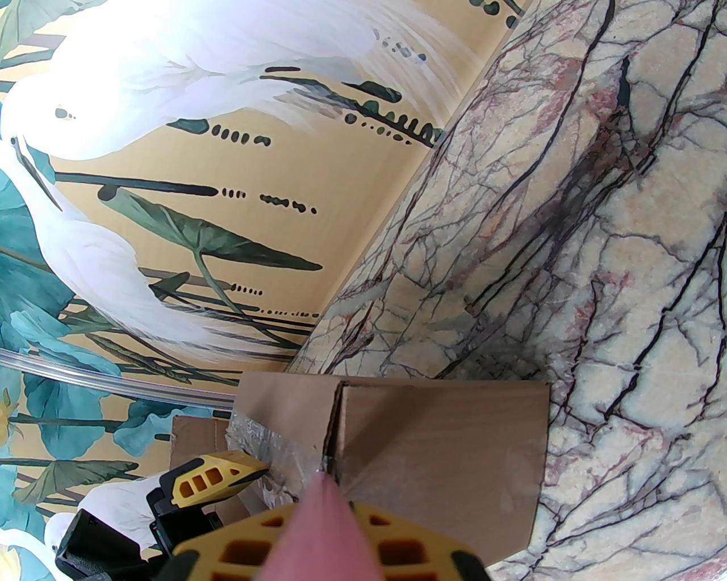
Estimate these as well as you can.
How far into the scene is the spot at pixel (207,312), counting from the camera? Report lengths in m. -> Roughly 0.670 metres
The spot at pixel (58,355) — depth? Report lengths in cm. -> Roughly 74.5 centimetres
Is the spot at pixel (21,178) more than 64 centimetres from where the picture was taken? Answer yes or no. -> No
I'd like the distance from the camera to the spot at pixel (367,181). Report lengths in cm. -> Roughly 49.0 centimetres
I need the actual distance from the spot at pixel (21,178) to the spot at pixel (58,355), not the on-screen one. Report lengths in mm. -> Roughly 520 millimetres
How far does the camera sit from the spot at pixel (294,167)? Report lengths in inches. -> Roughly 18.3 inches
